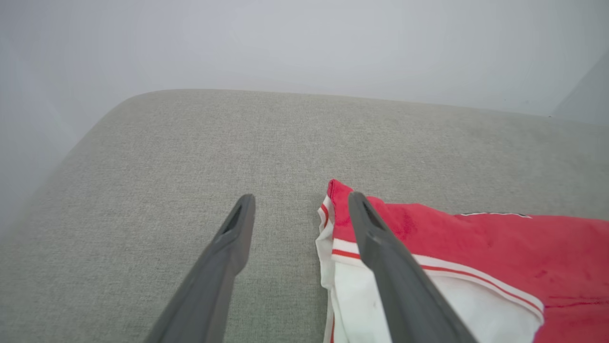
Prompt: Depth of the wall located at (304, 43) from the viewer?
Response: 48.7 centimetres.

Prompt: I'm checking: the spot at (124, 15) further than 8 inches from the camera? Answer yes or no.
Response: Yes.

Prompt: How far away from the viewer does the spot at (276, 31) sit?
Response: 46.8 centimetres.

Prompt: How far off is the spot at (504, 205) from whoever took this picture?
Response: 24.5 centimetres.

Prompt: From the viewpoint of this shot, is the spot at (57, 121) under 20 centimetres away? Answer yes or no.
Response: No.

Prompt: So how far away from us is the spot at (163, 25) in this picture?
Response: 45.2 centimetres.

